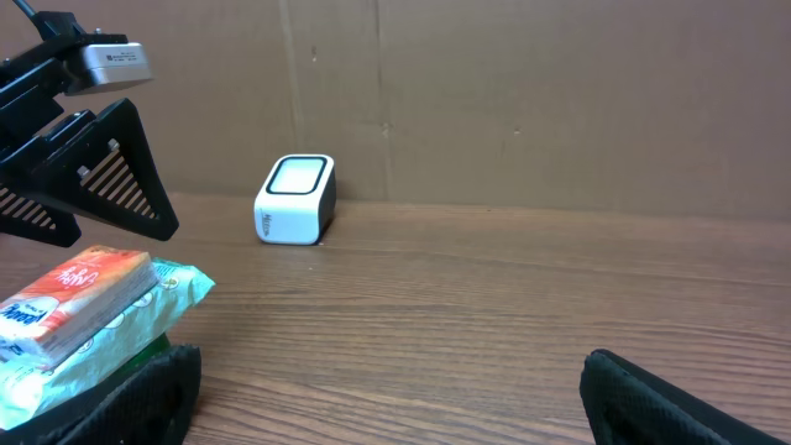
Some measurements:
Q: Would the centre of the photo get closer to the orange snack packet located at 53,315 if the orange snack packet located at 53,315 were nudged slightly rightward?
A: Yes.
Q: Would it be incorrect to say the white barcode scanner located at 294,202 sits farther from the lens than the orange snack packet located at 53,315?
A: No.
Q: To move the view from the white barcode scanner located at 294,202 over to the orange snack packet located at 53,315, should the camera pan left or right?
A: Left.
